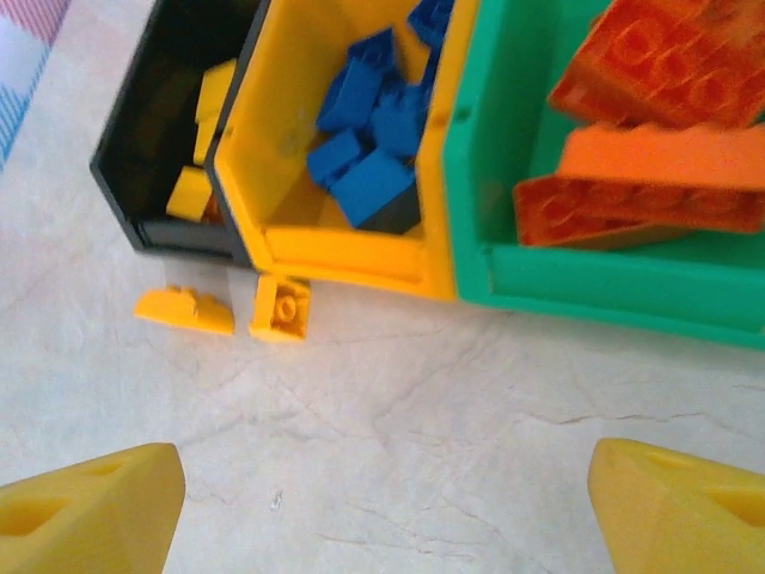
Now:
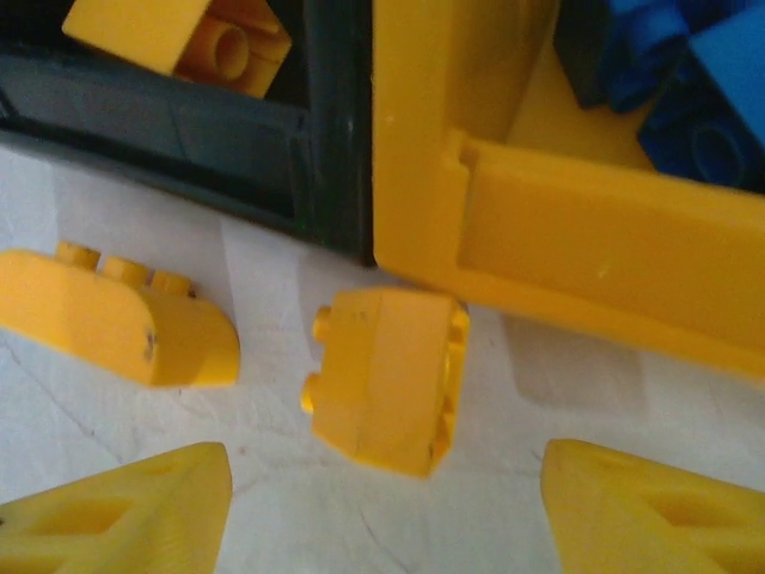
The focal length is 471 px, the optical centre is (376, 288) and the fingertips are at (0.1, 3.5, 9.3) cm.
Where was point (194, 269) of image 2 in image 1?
[218, 293]
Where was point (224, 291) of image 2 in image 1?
[228, 301]
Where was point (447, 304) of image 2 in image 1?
[275, 276]
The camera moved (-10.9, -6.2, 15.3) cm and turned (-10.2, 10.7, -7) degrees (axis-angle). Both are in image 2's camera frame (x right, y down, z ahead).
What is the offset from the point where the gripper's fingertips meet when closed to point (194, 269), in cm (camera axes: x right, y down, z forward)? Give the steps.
Match in image 1: (218, 293)
Lens distortion: small
Without the rotation = (218, 293) rotated by (10.2, -10.7, 7) degrees = (114, 178)
Shift in y = 178 − 269 = -91 px
Pixels from centre = 178 − 288 = -110 px
Depth = (focal length × move down − pixels from centre × move ahead) / shift = (471 × (-6.2) − (-110) × 15.3) / (-91) = (-2920.2 − (-1683)) / (-91) = -1237.2 / (-91) = 13.6 cm
Right of the camera = (x − centre x) × depth / focal length = (194 − 376) × 13.6 / 471 = -5.3 cm
Down from the camera = (y − centre y) × depth / focal length = (269 − 288) × 13.6 / 471 = -0.5 cm
Offset = (right, down, depth) − fingertips = (-5.3, -0.5, 13.6) − (0.1, 3.5, 9.3) = (-5.4, -4.0, 4.3) cm
Is that point where the fingertips would close? no
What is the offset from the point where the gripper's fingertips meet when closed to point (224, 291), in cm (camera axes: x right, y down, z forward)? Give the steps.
Match in image 1: (228, 301)
Lens distortion: small
Without the rotation = (228, 301) rotated by (10.2, -10.7, 7) degrees = (126, 188)
Shift in y = 188 − 291 = -103 px
Pixels from centre = 188 − 288 = -100 px
Depth = (focal length × move down − pixels from centre × move ahead) / shift = (471 × (-6.2) − (-100) × 15.3) / (-103) = (-2920.2 − (-1530)) / (-103) = -1390.2 / (-103) = 13.5 cm
Right of the camera = (x − centre x) × depth / focal length = (224 − 376) × 13.5 / 471 = -4.4 cm
Down from the camera = (y − centre y) × depth / focal length = (291 − 288) × 13.5 / 471 = 0.1 cm
Offset = (right, down, depth) − fingertips = (-4.4, 0.1, 13.5) − (0.1, 3.5, 9.3) = (-4.5, -3.4, 4.2) cm
Is that point where the fingertips would close? no
